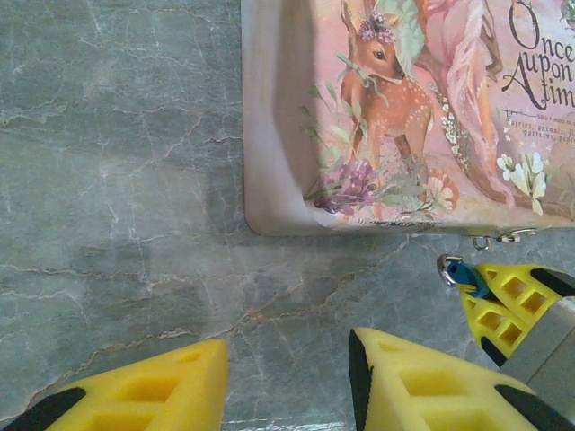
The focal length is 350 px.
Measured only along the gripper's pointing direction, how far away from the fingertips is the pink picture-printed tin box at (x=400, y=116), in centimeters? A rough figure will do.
7 centimeters or so.

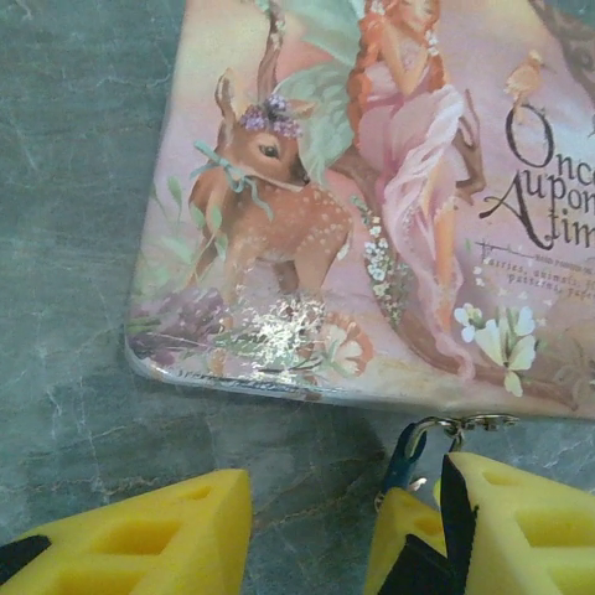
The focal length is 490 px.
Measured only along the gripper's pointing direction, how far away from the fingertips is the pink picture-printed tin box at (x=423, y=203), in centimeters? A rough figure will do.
9 centimeters or so.

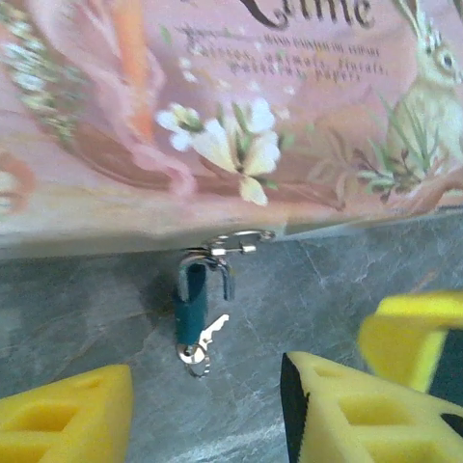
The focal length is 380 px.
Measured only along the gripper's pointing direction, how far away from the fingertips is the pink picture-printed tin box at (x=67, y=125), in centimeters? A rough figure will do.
2 centimeters or so.

